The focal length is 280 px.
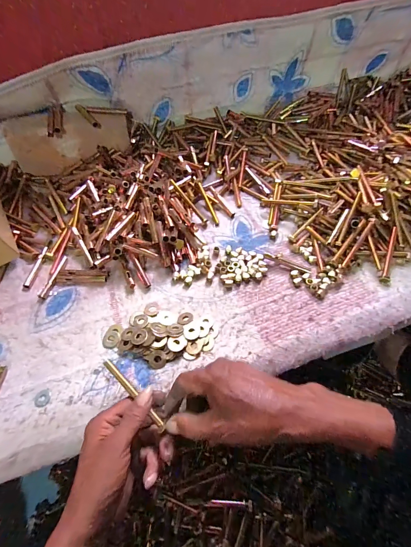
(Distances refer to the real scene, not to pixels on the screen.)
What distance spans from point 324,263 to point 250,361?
0.221m

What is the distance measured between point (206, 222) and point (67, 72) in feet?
1.257

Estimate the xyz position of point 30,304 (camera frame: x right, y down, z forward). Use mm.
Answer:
(-282, 50, 444)

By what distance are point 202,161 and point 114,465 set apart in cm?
58.3

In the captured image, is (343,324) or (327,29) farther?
(327,29)

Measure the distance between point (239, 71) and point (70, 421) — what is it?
77.0cm

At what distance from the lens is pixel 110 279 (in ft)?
1.552

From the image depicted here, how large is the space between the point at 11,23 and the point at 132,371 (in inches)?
29.28

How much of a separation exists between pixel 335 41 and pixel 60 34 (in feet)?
2.135

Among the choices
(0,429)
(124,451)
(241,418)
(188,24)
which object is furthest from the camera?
(188,24)

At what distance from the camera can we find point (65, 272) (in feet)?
1.544

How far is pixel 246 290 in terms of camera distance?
1.519ft

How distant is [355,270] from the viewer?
0.475m

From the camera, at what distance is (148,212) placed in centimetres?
49.1

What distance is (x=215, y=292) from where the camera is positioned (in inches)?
18.23

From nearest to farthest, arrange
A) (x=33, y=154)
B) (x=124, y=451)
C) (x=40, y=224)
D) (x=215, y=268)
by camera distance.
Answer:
(x=124, y=451)
(x=215, y=268)
(x=40, y=224)
(x=33, y=154)

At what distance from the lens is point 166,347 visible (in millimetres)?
395

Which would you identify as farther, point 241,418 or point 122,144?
point 122,144

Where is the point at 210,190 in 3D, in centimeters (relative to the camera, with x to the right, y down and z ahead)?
(1.0, -17.8, 58.7)

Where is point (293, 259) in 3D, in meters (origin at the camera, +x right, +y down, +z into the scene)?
(0.159, -0.026, 0.500)

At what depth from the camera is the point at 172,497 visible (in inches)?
19.64

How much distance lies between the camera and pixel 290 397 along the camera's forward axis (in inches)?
9.90
